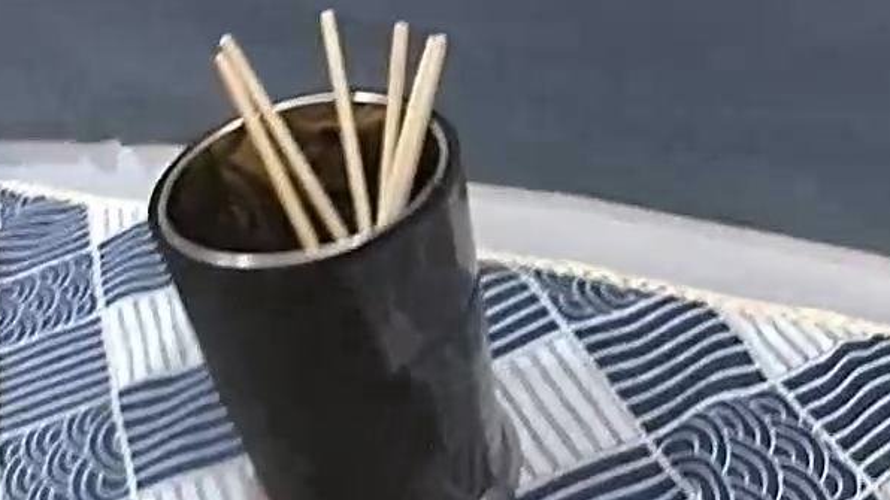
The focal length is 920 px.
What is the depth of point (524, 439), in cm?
40.5
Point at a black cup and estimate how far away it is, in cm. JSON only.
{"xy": [348, 357], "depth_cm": 28.7}
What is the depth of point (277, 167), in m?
0.328
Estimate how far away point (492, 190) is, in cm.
52.6
